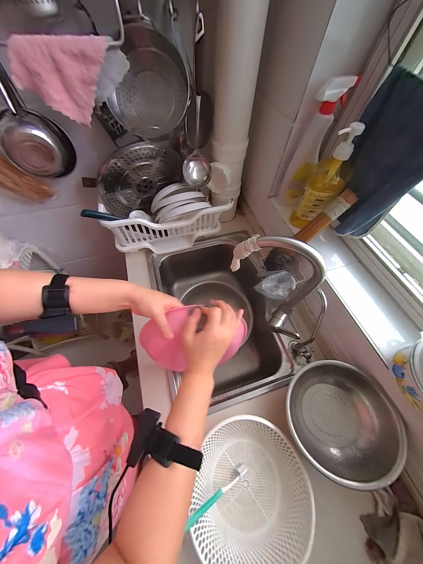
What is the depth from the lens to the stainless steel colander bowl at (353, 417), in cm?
44.7
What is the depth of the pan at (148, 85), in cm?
44.8
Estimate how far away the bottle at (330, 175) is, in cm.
50.4
